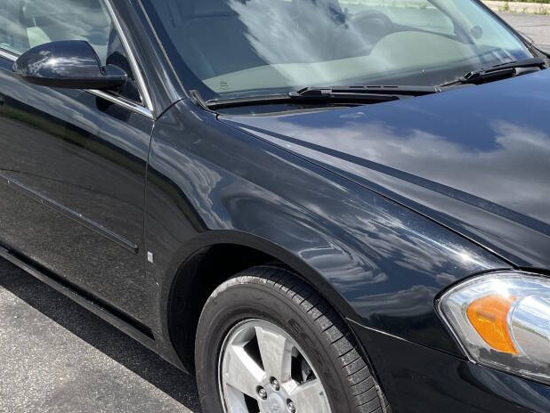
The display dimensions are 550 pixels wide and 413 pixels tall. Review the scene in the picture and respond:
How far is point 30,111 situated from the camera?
3.37 metres

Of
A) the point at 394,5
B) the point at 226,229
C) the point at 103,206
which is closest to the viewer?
the point at 226,229

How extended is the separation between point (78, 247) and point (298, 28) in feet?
3.54

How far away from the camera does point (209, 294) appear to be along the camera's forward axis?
289 cm

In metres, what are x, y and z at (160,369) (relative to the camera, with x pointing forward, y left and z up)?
(3.65, 0.43, -0.63)

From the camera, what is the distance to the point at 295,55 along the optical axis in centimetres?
315

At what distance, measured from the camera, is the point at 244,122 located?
8.99 feet

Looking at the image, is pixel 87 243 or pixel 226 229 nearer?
pixel 226 229

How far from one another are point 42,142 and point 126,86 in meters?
0.50

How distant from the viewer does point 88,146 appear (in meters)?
3.10

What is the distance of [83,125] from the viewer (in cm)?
312

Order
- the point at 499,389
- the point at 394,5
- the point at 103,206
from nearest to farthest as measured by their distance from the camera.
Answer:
1. the point at 499,389
2. the point at 103,206
3. the point at 394,5

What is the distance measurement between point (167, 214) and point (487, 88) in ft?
3.95

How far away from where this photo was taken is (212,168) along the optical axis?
8.70ft

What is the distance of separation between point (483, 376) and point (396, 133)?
880 mm

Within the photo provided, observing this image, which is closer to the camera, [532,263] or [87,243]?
[532,263]

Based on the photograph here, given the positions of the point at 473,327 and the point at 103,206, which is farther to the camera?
the point at 103,206

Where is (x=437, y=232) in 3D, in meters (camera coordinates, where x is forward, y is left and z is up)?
(2.20, -0.39, -0.06)

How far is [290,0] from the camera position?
338 centimetres

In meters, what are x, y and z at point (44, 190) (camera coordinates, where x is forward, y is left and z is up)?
(3.39, 0.81, 0.06)

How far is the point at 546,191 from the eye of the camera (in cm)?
238

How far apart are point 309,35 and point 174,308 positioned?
1.06 m

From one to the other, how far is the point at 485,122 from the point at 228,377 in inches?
42.9
